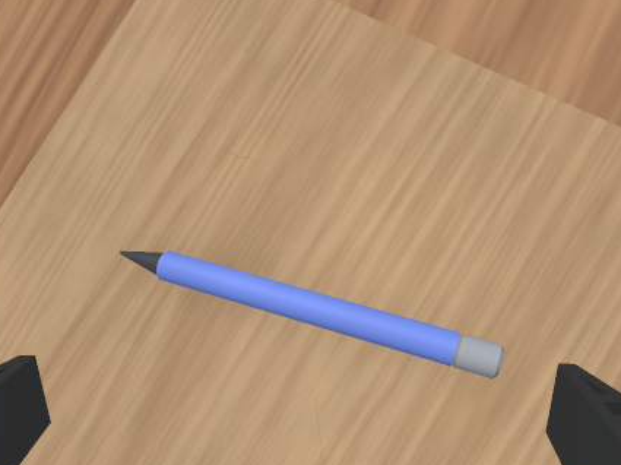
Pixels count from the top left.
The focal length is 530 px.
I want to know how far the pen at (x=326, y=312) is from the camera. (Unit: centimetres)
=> 16.0
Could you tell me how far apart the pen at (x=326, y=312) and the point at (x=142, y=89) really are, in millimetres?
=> 116
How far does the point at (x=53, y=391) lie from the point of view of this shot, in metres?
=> 0.188
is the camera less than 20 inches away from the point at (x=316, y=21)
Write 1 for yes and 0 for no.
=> 1
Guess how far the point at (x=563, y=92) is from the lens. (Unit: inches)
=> 6.7
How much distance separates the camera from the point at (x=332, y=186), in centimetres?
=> 18.1
